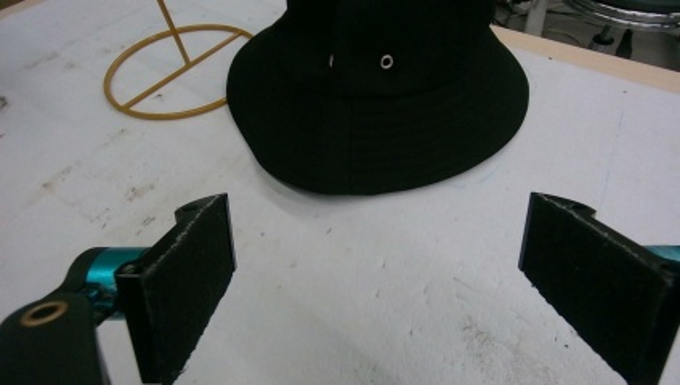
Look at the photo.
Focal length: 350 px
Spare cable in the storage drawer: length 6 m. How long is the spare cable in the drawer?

The spare cable is 6 m long.

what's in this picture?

A robot gripper's open fingers facing a black bucket hat on a worn white table, with a thin ring-based stand beside it.

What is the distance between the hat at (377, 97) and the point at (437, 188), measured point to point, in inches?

3.0

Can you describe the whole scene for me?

A black bucket hat with metal eyelets sits on a scuffed white tabletop, next to a yellowish-brown wire stand with a round base. Two black gripper fingers with teal parts reach in from the lower left and right. The table edge and some dark clutter show at the top right.

